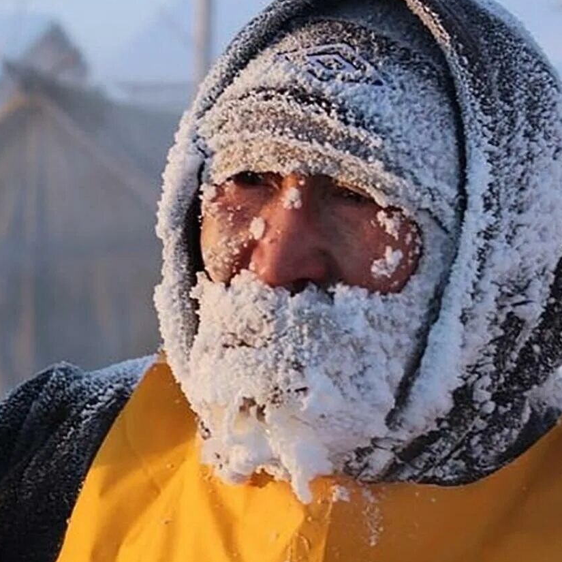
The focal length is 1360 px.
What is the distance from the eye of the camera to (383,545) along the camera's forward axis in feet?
4.34

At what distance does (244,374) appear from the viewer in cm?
126

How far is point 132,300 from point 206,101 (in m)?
6.68

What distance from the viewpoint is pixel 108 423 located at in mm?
1608

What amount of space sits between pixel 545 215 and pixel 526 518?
30 centimetres

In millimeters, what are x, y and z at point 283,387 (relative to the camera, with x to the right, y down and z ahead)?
(2, 97, 1247)

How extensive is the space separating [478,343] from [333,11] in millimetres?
398

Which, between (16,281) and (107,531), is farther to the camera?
(16,281)

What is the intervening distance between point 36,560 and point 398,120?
65 centimetres

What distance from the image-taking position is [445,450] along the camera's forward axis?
52.8 inches

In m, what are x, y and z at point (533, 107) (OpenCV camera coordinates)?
(0.26, -0.18, 1.38)

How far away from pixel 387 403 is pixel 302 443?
0.09 m

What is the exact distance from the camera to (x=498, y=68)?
1.36 m

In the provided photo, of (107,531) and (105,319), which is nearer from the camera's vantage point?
(107,531)

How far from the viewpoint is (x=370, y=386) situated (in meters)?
1.27

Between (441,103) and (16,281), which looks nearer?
(441,103)

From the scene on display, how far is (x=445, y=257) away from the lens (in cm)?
132

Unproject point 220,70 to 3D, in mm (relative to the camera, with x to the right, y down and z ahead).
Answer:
(-66, -229, 1478)

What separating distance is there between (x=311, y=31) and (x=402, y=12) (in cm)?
10

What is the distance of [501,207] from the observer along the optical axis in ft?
4.30

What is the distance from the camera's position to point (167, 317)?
4.66 feet
